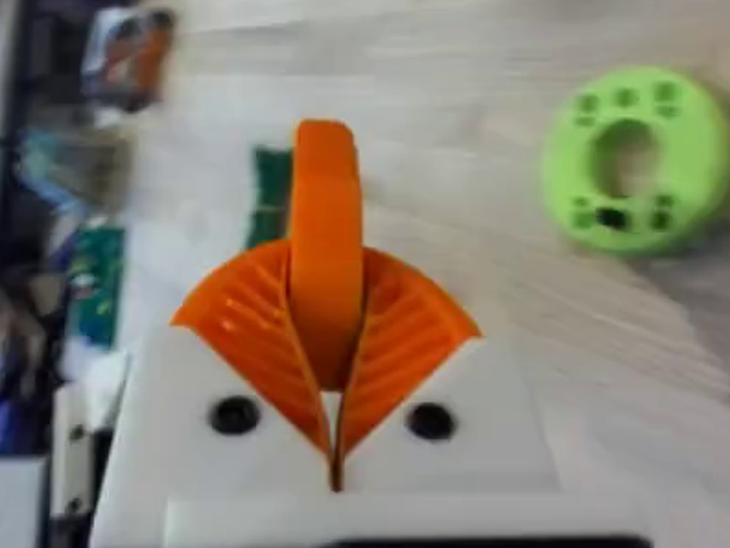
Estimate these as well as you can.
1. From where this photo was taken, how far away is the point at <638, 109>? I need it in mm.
318mm.
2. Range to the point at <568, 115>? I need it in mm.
348mm.
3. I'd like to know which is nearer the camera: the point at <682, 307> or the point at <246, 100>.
The point at <682, 307>.
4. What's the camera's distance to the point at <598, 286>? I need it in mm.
349mm.
